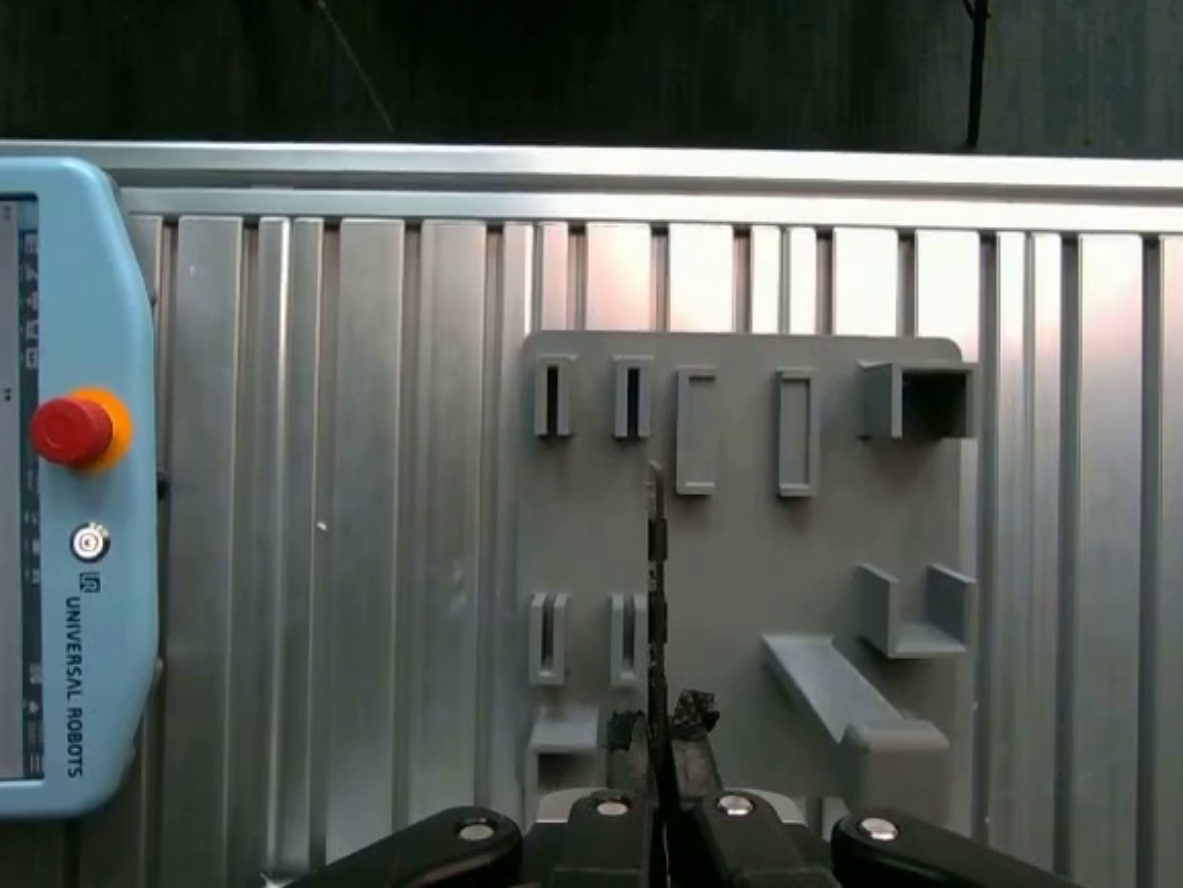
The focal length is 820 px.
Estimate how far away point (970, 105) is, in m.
1.174
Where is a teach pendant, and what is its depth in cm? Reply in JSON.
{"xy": [42, 521], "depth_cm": 35.6}
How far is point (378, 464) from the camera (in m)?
0.389
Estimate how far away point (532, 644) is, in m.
0.360
